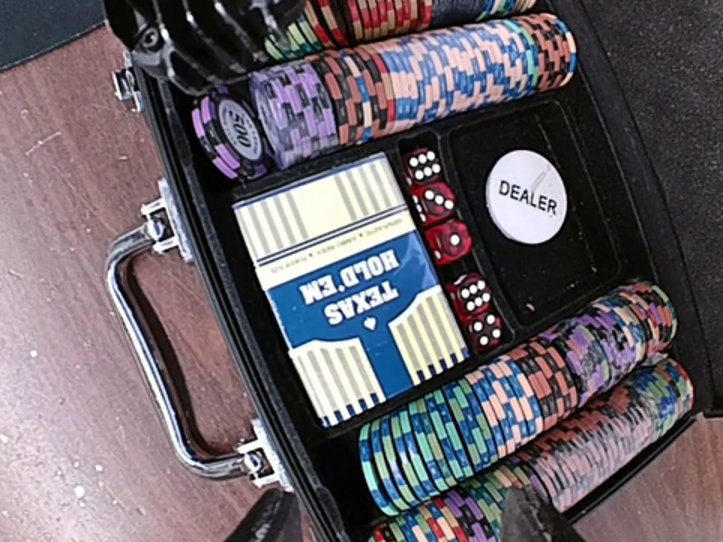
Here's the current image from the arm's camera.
Checking: how far is pixel (477, 539) from pixel (647, 349)?
[A] 0.209 meters
[B] 0.064 meters
[C] 0.036 meters
[D] 0.116 meters
-> D
Under 0.34 meters from the camera, pixel (236, 430)?
[A] Yes
[B] No
-> A
Pixel (411, 475) — depth?
[A] 0.553 meters
[B] 0.180 meters
[C] 0.315 meters
-> B
With pixel (477, 539) as zero, what's the depth of pixel (471, 280)?
[A] 0.032 meters
[B] 0.018 meters
[C] 0.011 meters
-> A
what is distance of pixel (29, 389) to the camera
[A] 0.181 meters
[B] 0.107 meters
-> A
